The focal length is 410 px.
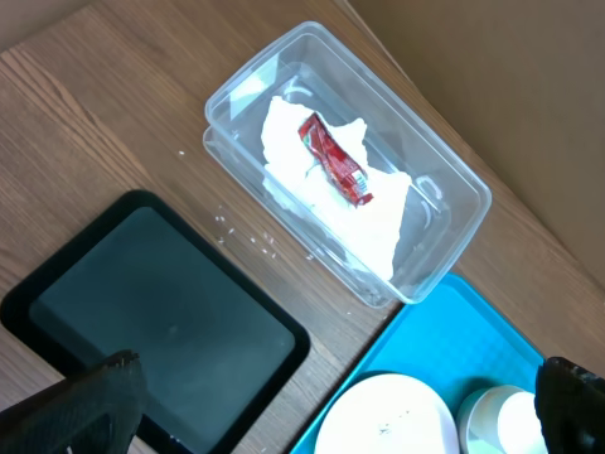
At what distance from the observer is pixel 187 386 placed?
1.534 ft

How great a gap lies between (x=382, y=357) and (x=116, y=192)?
38.2 centimetres

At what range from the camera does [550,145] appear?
515 mm

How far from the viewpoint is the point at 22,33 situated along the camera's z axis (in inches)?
20.09

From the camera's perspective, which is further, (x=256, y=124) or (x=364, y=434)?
(x=256, y=124)

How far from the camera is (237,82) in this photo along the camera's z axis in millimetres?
452

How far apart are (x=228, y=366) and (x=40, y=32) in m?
0.46

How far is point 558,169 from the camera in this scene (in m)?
0.53

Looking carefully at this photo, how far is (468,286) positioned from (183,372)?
15.14 inches

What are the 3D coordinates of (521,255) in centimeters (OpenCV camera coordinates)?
(34.1, 4.4, 60.5)

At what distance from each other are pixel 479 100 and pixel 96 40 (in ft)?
1.66

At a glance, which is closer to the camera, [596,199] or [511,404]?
[511,404]

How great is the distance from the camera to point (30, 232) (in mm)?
471

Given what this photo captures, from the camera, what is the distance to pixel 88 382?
7.9 centimetres

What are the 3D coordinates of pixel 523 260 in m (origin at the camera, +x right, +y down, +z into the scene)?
(0.344, 0.052, 0.604)

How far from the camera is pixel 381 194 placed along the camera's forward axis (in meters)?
0.55

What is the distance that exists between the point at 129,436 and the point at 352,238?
451 millimetres

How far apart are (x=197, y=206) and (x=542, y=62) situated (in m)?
0.44

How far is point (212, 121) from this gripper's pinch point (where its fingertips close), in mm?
391

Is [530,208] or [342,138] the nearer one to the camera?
[342,138]

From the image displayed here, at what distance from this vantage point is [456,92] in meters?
0.58

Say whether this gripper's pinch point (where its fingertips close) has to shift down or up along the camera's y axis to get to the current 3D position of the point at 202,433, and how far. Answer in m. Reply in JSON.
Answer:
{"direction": "down", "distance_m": 0.193}

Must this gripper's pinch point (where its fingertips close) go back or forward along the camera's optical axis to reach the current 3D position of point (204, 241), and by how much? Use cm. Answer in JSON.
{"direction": "forward", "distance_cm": 40.9}

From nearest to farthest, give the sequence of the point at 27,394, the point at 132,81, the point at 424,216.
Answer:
the point at 27,394 < the point at 132,81 < the point at 424,216

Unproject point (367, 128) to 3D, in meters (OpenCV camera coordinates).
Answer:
(0.092, -0.138, 0.567)

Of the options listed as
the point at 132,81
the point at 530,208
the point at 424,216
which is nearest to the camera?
the point at 132,81

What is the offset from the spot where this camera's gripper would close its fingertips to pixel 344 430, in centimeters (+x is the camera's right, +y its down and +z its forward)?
(4.2, 21.0, 39.1)
